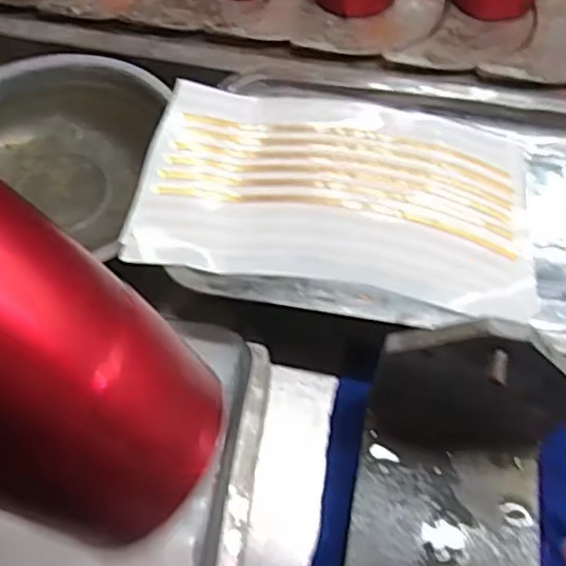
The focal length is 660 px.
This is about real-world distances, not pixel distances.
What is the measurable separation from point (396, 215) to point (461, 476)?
0.163 metres

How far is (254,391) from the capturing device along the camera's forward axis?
40.5 cm

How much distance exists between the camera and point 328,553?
0.370 m

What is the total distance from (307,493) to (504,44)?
0.391m

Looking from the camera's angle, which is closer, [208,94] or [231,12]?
[208,94]

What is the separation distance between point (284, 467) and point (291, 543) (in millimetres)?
42

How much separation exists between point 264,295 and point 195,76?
201 millimetres

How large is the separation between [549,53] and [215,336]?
0.361m

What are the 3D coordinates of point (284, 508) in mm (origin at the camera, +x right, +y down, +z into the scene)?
(0, 129, 391)

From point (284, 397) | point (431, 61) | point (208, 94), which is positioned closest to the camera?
point (284, 397)

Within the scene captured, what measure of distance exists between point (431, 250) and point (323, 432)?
0.433 ft

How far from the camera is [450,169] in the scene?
1.494 ft

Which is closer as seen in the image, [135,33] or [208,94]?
[208,94]

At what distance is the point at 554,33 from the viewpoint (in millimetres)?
558

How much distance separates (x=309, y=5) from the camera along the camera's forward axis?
1.869ft

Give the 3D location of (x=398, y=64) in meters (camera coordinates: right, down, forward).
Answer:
(0.094, -0.179, 0.535)

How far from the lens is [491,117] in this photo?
479mm

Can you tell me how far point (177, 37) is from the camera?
54.1 cm

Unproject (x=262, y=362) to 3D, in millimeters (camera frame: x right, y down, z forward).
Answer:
(-13, 48, 414)

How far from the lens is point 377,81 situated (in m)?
0.489

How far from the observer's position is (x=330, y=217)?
0.428 meters

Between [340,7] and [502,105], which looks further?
[340,7]

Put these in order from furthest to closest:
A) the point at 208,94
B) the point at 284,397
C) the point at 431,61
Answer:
the point at 431,61 → the point at 208,94 → the point at 284,397
